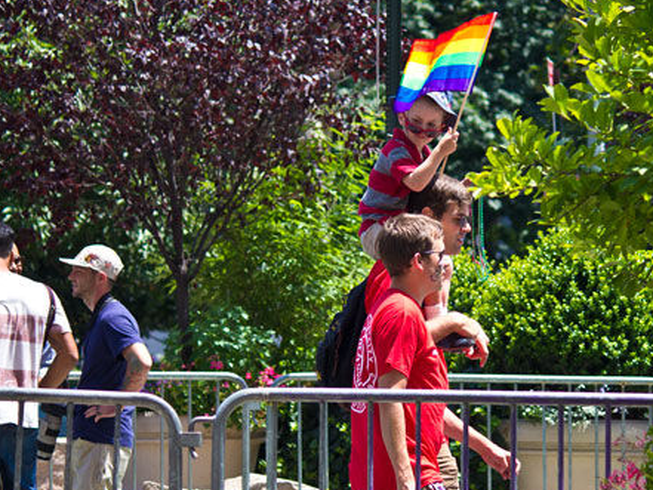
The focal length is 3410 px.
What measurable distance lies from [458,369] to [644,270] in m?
11.4

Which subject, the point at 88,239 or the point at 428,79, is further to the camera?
the point at 88,239

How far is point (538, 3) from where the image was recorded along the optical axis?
178 ft

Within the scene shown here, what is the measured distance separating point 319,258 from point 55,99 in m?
2.88

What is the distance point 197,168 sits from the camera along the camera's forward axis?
29.7 m

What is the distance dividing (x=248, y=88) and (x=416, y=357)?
17285mm

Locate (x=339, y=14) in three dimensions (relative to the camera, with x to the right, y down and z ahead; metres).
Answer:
(0.12, -2.03, 30.02)

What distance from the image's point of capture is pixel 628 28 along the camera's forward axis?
10.3 m

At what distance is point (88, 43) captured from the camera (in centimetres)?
2973

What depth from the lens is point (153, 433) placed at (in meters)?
23.3

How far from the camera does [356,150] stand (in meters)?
29.9

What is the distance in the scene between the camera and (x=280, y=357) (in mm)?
26918

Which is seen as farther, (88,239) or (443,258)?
(88,239)

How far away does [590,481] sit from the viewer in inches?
752

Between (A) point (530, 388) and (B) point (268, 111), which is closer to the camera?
(A) point (530, 388)

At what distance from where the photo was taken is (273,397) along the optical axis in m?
11.1

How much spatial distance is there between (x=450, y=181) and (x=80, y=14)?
52.5 ft

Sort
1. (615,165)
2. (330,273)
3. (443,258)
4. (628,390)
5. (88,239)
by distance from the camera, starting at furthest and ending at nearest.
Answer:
1. (88,239)
2. (330,273)
3. (628,390)
4. (443,258)
5. (615,165)

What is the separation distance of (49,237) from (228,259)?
5.11m

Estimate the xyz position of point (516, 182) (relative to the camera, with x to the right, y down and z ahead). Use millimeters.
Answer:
(580, -190, 10412)

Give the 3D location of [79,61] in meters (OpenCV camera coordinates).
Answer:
(-2.13, -1.58, 29.45)

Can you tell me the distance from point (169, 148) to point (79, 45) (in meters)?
1.18

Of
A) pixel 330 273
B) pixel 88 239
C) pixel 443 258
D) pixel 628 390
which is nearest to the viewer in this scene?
pixel 443 258
